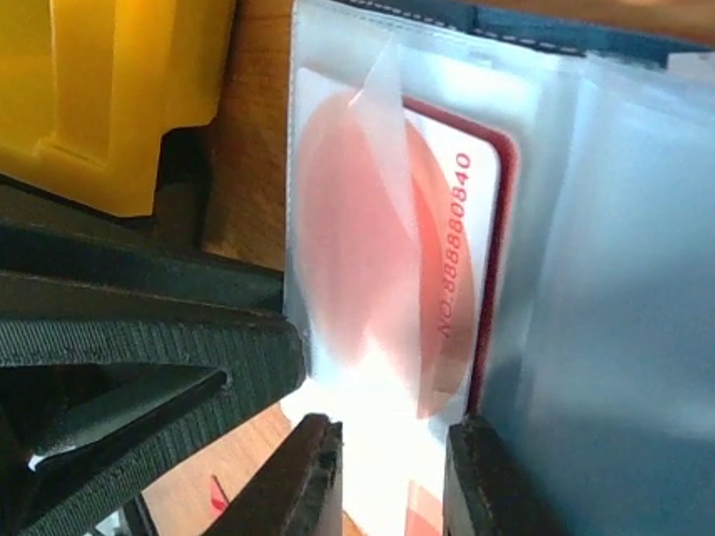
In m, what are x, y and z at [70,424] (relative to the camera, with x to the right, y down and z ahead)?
(-0.061, 0.034, 0.146)

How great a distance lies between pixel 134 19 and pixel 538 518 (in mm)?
118

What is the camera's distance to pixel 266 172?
168 millimetres

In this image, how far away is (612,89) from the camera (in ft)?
0.218

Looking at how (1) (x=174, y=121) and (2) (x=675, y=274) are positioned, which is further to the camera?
(1) (x=174, y=121)

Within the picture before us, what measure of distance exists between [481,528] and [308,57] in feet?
0.269

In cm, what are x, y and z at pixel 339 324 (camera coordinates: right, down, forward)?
(-0.3, 1.0, 11.9)

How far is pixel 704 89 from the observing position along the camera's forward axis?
2.32 inches

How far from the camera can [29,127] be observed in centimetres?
16.8

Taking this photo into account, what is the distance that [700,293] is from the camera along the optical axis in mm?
63

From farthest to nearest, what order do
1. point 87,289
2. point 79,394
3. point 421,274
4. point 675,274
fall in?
point 79,394
point 87,289
point 421,274
point 675,274

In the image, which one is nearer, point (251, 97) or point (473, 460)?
point (473, 460)

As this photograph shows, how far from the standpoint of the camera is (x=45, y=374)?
0.152m

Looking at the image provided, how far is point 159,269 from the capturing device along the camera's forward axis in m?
0.147

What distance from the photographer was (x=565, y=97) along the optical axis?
71mm

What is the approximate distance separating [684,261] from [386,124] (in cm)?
4.8

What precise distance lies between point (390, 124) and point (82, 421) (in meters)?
0.096

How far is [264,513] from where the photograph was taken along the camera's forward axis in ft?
0.213

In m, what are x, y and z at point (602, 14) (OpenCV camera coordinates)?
(0.028, -0.029, 0.071)

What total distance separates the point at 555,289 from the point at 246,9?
121 mm

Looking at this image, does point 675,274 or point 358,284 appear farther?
point 358,284

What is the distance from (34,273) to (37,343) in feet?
0.129

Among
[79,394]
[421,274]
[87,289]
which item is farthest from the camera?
[79,394]
